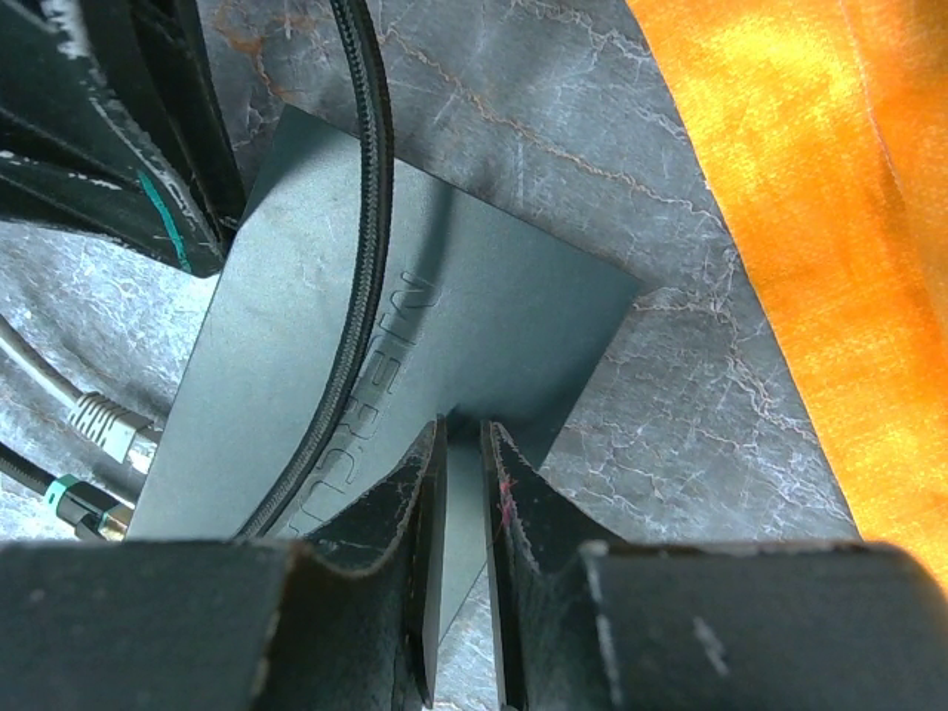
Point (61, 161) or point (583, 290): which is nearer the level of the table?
point (583, 290)
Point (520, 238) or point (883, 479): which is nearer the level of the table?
point (883, 479)
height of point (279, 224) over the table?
2.6 centimeters
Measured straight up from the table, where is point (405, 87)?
0.0 centimeters
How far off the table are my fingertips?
3.0 centimeters
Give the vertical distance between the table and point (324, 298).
2.6 centimeters
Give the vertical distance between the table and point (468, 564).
2.5 centimeters
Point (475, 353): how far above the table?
2.5 centimeters
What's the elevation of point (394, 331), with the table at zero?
2.6 centimeters
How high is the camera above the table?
17.1 centimeters
